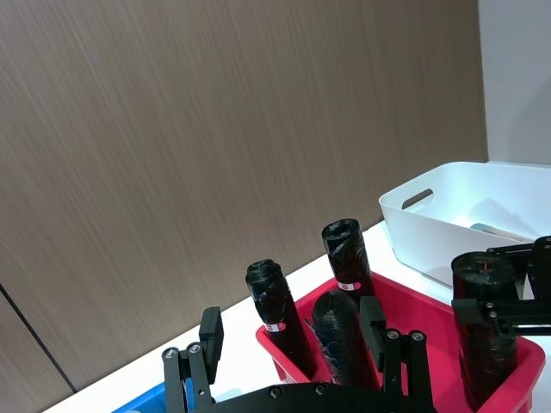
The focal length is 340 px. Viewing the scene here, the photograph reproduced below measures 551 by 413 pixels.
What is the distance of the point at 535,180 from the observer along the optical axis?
50.1 cm

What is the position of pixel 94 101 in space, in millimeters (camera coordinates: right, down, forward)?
(-249, -137, 458)

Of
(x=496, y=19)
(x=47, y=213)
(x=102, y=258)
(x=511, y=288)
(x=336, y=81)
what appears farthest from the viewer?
(x=496, y=19)

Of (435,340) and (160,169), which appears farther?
(160,169)

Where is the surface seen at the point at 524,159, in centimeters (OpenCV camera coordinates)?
(56.8, -9.7, 77.1)

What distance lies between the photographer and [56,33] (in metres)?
0.43

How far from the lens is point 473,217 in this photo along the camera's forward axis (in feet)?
2.01

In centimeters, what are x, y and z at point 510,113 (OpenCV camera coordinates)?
(52.8, -20.0, 75.9)

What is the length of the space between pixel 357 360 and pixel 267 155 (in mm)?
383

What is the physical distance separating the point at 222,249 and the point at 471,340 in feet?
1.29

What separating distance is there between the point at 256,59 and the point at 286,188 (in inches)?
8.70

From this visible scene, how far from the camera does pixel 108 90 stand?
1.519 ft

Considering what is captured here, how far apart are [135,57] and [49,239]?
279mm

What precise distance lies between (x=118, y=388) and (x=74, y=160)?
1.101 feet

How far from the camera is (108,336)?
51.6cm

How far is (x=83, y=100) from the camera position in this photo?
0.45 meters

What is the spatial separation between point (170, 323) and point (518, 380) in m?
0.47

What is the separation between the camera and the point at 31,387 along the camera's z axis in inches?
18.86

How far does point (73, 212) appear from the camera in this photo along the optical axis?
469mm

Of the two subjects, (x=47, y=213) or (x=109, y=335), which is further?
(x=109, y=335)

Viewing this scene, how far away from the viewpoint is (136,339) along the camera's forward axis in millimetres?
537

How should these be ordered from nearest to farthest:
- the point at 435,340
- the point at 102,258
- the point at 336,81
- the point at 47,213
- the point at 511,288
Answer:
the point at 511,288
the point at 435,340
the point at 47,213
the point at 102,258
the point at 336,81

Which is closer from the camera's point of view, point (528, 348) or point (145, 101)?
point (528, 348)
